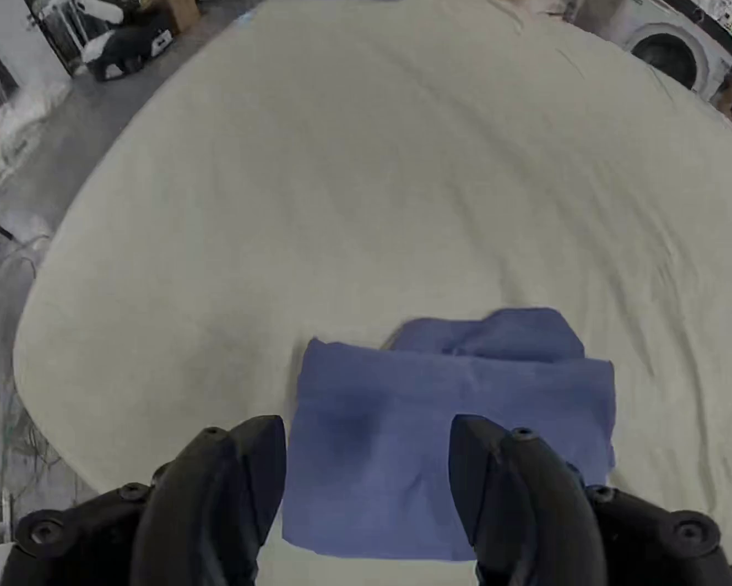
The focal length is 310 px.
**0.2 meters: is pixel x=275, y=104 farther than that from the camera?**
yes

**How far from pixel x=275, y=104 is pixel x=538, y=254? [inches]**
roughly 13.4 inches

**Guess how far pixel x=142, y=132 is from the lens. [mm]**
roughly 328 millimeters

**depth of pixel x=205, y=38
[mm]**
roughly 1503 millimeters

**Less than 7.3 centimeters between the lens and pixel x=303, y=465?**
no

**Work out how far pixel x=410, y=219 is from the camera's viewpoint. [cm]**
roughly 27.1 centimeters

